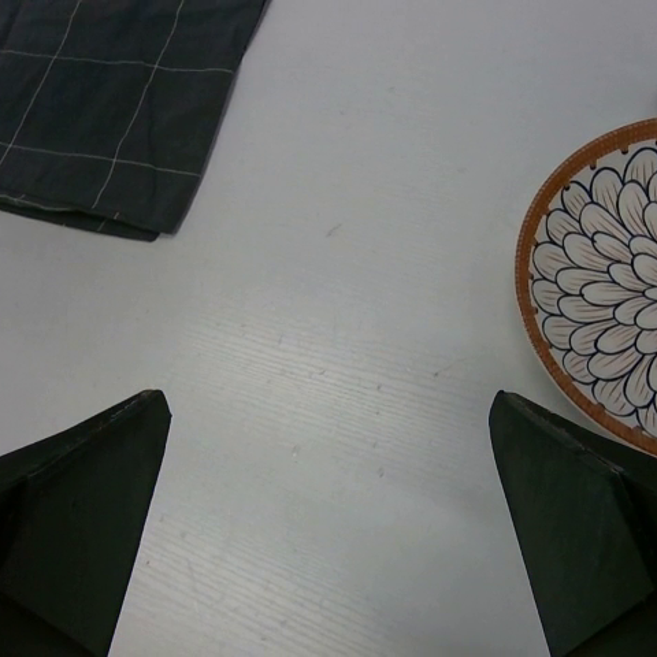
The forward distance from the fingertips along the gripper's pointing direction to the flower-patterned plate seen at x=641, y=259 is 16 centimetres.
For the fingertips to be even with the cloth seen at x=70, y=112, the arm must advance 32 centimetres.
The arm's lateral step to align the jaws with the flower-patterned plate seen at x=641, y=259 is 19 centimetres to the right.
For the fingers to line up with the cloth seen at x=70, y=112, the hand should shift 20 centimetres to the left.
